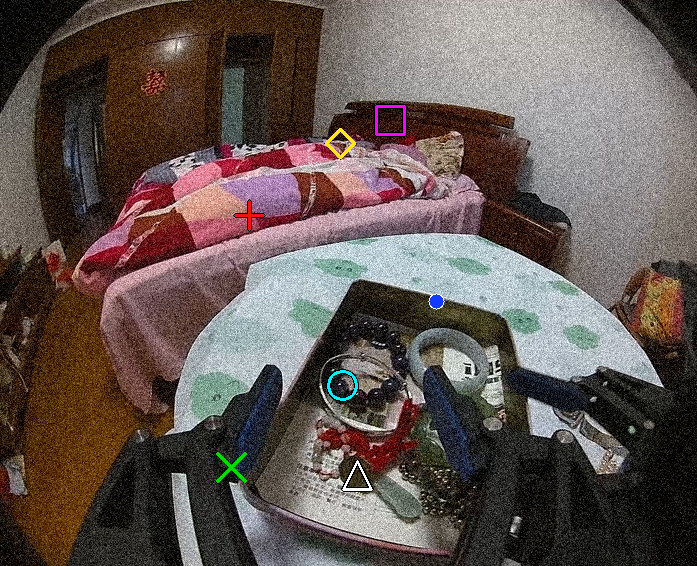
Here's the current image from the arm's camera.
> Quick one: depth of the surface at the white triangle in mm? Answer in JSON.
{"answer_mm": 129}
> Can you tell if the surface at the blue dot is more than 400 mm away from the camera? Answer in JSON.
{"answer": false}
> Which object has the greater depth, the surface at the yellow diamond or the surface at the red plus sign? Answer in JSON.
{"answer": "surface at the yellow diamond"}
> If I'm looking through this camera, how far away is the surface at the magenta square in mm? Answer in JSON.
{"answer_mm": 1935}
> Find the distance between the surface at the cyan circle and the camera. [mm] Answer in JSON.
{"answer_mm": 182}
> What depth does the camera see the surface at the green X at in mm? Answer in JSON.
{"answer_mm": 60}
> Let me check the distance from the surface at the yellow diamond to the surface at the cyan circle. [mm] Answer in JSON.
{"answer_mm": 1681}
